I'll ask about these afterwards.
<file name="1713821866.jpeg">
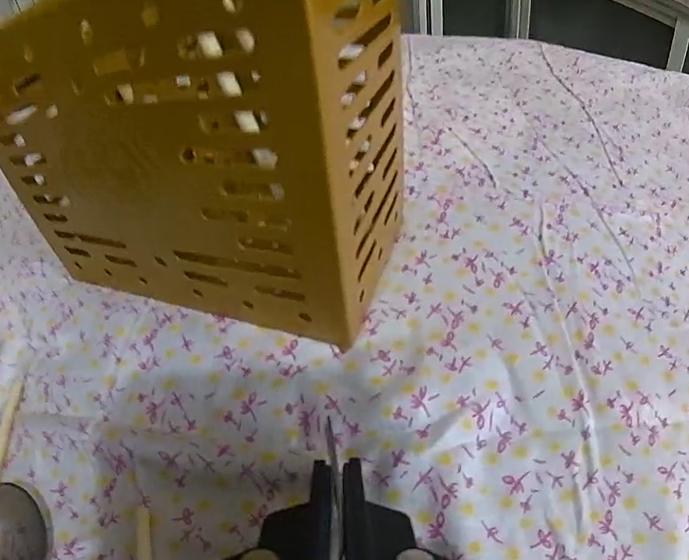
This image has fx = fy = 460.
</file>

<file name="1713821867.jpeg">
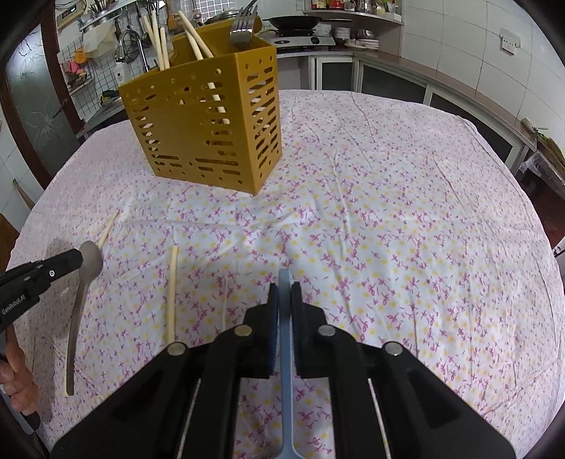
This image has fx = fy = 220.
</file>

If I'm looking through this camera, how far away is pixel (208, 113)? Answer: Around 5.8 inches.
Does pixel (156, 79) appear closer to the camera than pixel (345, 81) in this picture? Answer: Yep.
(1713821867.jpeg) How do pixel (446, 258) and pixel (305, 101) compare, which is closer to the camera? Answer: Pixel (446, 258) is closer.
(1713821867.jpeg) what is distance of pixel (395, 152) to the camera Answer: 9.3 inches.
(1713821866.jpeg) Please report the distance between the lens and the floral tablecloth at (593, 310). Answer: I'd say 6.3 inches.
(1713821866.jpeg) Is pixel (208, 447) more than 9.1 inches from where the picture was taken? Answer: Nope.
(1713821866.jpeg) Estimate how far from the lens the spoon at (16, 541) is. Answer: The spoon at (16, 541) sits about 4.4 inches away.
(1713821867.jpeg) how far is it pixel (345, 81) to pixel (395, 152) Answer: About 47.4 inches apart.
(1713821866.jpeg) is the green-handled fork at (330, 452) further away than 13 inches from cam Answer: Nope.
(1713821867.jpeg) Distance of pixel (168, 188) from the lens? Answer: That's 8.6 inches.
